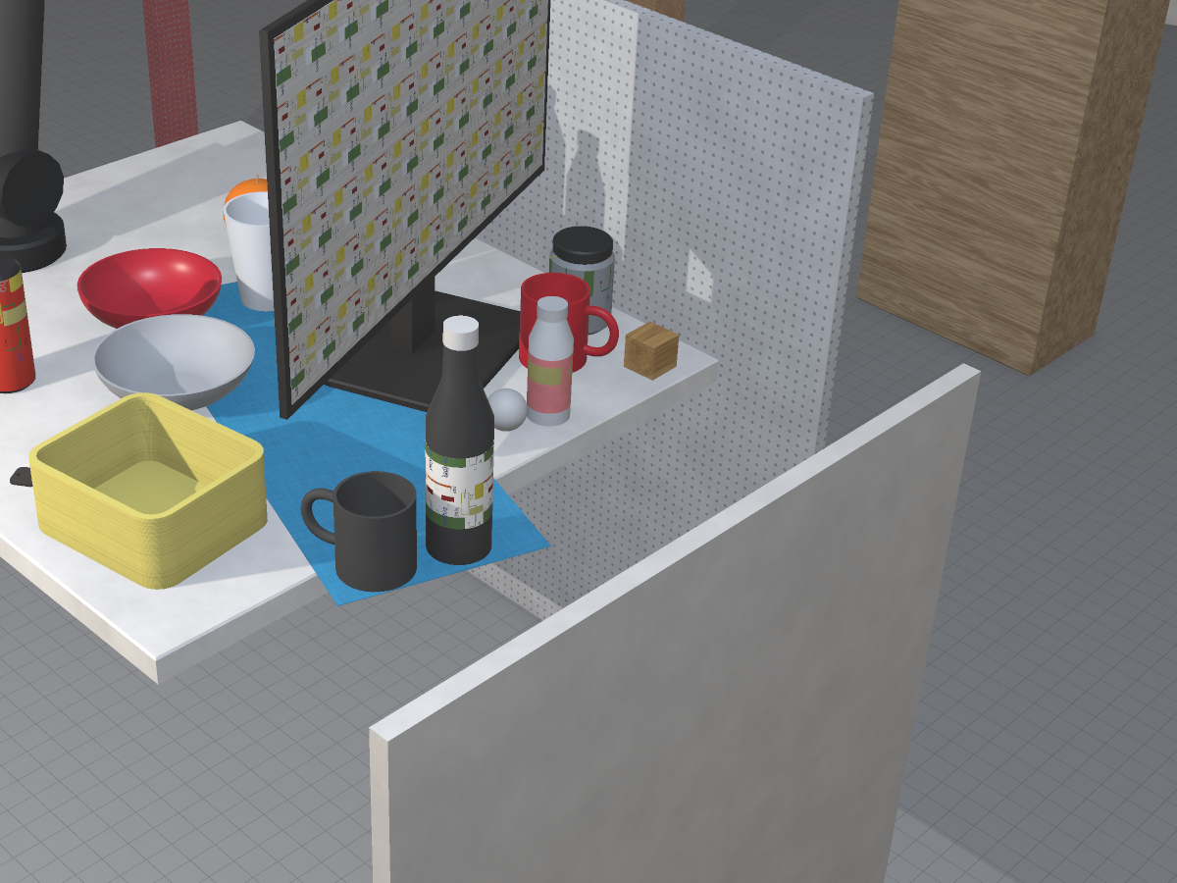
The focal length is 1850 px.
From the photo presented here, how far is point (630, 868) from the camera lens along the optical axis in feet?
5.39

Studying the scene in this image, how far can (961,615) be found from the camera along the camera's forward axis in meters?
2.78

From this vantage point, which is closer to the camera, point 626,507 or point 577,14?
point 577,14

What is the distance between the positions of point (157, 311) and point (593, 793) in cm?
79.0

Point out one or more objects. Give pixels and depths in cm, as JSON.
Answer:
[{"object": "cube", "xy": [650, 350], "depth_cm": 192.1}, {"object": "monitor", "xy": [392, 181], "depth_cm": 176.7}]

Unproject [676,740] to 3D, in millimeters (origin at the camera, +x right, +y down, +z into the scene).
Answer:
(76, 260, 1607)

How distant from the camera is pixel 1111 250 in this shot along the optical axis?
3416 millimetres

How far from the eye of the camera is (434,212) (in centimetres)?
187.9

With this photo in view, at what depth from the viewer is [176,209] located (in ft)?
7.27

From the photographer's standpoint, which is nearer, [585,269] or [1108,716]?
[585,269]

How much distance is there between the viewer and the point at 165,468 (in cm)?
175.7

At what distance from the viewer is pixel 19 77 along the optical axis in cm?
198.5

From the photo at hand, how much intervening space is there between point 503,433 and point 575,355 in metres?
0.14

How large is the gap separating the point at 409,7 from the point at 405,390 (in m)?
0.39

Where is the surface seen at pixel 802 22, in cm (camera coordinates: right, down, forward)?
(56.3, -110.2, 485.8)

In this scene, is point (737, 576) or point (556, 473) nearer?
point (737, 576)

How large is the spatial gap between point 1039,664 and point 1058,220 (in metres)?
0.89

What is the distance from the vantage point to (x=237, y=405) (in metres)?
1.86
